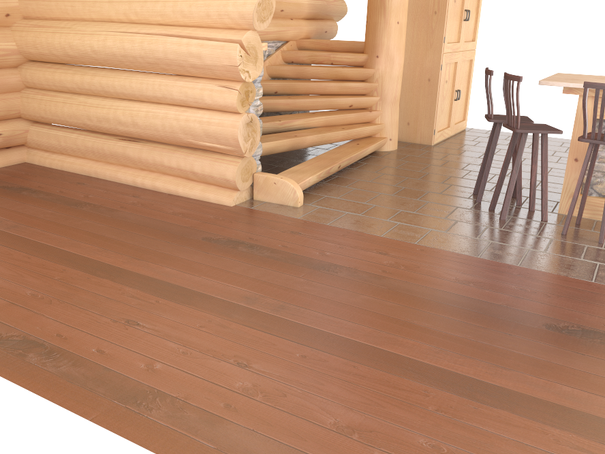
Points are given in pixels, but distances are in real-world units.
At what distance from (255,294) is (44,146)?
14.2ft

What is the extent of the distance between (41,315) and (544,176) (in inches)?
174

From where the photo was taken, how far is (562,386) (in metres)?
3.14

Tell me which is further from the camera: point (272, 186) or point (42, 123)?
point (42, 123)

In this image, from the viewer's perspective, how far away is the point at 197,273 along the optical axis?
429 cm

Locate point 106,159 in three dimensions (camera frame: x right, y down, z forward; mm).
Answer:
(-2159, -747, 6592)

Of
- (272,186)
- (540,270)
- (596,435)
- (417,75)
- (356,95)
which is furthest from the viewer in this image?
(417,75)

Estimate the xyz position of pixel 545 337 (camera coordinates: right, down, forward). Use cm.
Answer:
(143, 65, 362)

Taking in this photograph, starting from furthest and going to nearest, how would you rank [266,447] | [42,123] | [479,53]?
[479,53] > [42,123] > [266,447]

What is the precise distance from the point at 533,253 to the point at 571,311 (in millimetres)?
1026

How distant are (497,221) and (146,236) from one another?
3189 mm

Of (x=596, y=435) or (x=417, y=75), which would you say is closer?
(x=596, y=435)

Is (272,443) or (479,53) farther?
(479,53)

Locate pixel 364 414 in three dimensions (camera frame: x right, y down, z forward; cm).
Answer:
(29, 88, 284)

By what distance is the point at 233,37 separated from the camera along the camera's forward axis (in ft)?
17.7

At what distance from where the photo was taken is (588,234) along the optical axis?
543 cm

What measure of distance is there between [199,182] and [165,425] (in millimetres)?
3647

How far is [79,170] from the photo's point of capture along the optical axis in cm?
674

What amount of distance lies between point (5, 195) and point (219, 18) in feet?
8.96

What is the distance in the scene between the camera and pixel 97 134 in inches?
263

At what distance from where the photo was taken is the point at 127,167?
6510mm

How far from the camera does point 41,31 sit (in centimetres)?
647

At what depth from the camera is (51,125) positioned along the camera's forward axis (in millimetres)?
7050
